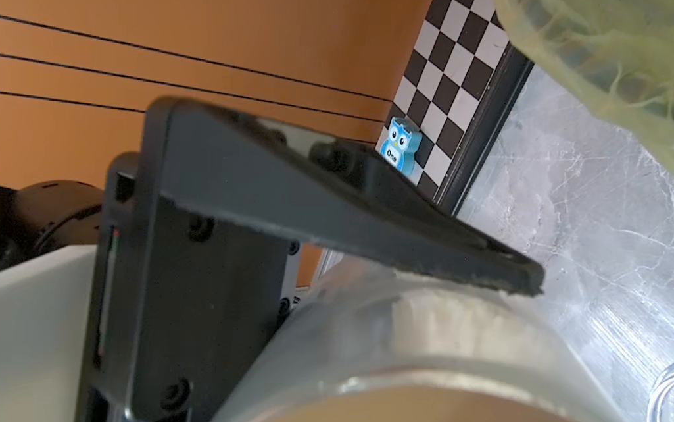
A string stretched from point 452,36 to point 641,362 would measure 38 centimetres.
The scene depth at point 137,97 is 58 centimetres.
Of the pair point 530,164 and point 641,362, the one farther out is point 530,164.
Of the pair point 86,420 and point 491,91, the one farther out is point 491,91.
Point 452,36 has a depth from the camera of 51 centimetres.
The photo places point 634,124 at a depth of 12 centimetres.
Point 634,124 and point 530,164 are 36 centimetres apart.
